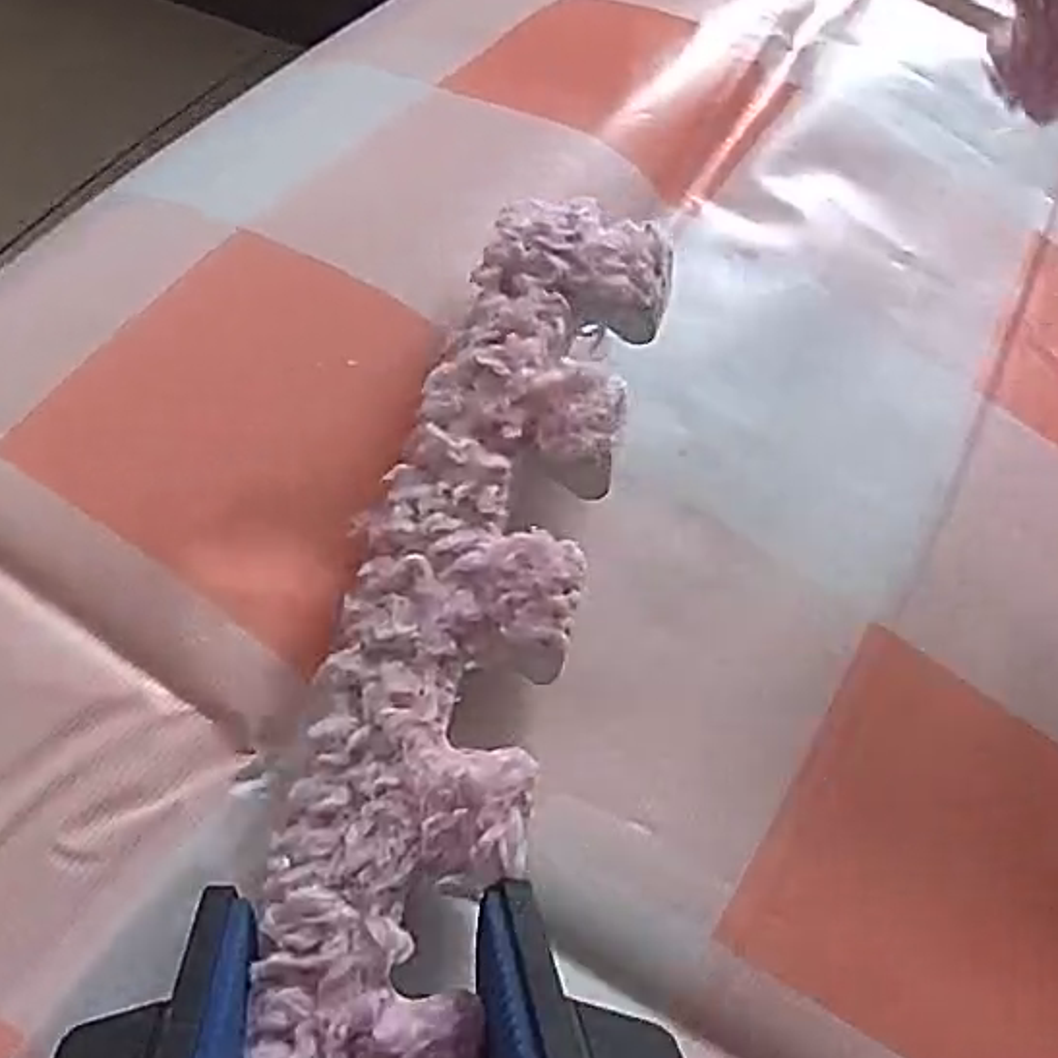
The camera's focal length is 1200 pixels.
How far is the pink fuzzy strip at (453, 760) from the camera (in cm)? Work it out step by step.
Real size ≈ 2.6 cm
Edges: (309, 727), (533, 779)
Apparent size = √((533 − 309)² + (779 − 727)²) = 230 px
Depth = focal length × real size ÷ apparent size = 1200 × 2.6 ÷ 230 = 13.6 cm
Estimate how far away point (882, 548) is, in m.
0.163
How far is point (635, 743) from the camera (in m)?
0.145
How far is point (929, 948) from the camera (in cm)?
13.4
